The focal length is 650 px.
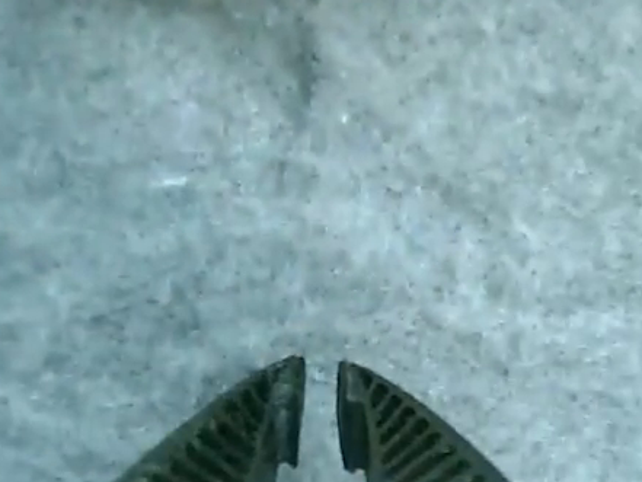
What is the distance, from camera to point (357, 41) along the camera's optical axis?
0.466 feet

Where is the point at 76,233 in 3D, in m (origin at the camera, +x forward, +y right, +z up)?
(0.134, -0.048, 0.001)

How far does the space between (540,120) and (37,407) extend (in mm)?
117

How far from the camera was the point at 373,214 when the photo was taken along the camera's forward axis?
136 mm

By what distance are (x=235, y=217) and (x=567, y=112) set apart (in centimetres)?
7.5

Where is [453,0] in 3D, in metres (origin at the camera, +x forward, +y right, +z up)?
(0.144, 0.029, 0.053)

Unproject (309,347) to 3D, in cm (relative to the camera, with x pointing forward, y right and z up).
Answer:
(13.1, -0.2, -2.1)

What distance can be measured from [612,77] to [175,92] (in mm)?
94

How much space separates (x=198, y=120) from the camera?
0.454 ft

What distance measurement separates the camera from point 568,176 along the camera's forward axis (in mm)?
139

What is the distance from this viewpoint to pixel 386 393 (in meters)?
0.12

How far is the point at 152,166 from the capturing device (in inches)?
5.37

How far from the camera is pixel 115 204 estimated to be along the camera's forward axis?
0.443 ft

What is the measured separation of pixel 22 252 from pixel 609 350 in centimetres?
12.0

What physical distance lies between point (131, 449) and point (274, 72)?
0.08 metres

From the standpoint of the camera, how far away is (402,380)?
5.17 inches

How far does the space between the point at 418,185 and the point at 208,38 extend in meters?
0.05

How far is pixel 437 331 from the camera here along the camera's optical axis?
13.3cm
